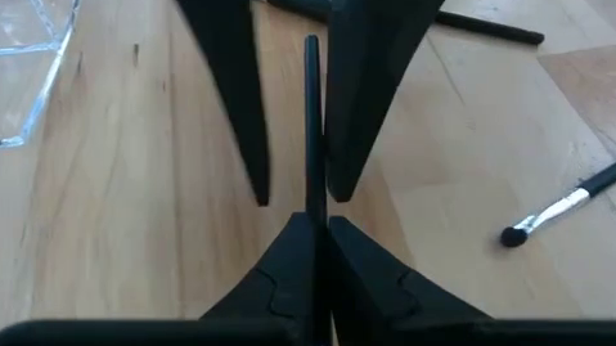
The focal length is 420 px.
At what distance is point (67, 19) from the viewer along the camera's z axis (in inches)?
8.04

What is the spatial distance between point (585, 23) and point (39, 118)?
0.26 meters

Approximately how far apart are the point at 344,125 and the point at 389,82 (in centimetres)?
1.5

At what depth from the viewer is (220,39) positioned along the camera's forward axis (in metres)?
0.09

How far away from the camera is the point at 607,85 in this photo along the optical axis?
183mm

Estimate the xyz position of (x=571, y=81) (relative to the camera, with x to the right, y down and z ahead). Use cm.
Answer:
(11.3, -3.9, 18.4)

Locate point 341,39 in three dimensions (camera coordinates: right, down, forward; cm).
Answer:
(0.8, -3.2, 9.9)

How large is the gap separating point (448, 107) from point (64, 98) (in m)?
0.16

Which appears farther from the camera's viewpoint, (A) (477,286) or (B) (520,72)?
(B) (520,72)

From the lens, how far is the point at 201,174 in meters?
0.15

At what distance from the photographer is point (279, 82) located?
0.18m

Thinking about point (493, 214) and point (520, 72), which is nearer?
point (493, 214)

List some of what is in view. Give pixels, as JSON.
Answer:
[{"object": "seventh brush", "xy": [311, 122]}]

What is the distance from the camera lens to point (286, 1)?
0.673 feet

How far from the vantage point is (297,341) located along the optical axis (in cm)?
3.7

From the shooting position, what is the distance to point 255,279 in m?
0.07

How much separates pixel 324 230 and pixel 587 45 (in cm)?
17.4

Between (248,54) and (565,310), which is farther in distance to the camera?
(565,310)
